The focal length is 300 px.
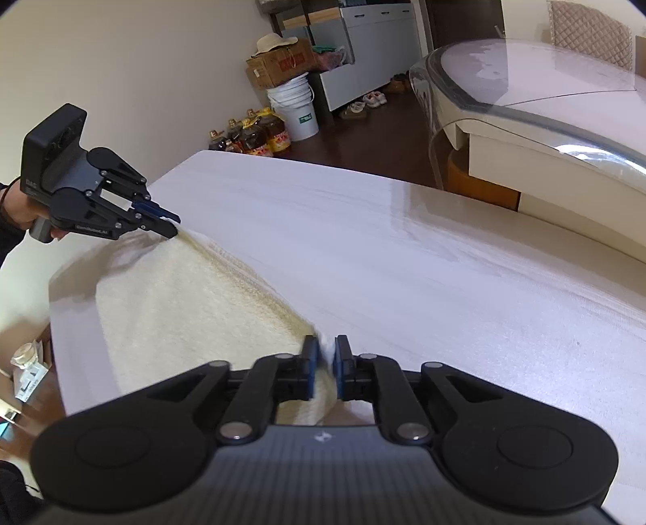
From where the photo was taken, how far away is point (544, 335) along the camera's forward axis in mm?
148

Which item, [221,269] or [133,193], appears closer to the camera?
[221,269]

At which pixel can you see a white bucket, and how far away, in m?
(298, 108), 1.807 m

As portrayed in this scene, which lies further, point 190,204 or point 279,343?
point 190,204

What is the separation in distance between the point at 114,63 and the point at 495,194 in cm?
190.5

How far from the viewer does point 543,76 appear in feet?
0.742

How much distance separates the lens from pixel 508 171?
7.64 inches

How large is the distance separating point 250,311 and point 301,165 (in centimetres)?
23.7

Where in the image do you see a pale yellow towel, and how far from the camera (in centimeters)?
(181, 306), 21.5 centimeters

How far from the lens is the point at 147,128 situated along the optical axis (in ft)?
4.578

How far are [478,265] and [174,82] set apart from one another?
6.352 feet

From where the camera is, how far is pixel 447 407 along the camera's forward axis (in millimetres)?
63

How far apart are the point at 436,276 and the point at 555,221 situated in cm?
13.0

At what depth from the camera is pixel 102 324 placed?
250mm

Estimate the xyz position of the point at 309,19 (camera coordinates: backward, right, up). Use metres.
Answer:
(-1.723, -0.106, 2.006)

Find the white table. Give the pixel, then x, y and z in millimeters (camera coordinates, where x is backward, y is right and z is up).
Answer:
[403, 263], at (-218, 60, 8)

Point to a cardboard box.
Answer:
[279,60]

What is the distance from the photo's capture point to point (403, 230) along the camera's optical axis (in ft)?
0.793

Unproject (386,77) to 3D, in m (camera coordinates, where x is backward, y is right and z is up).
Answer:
(-2.220, 0.569, 1.757)

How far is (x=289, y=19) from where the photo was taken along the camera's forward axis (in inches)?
66.72

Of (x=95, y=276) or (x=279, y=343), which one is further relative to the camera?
(x=95, y=276)

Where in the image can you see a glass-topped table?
(544, 101)
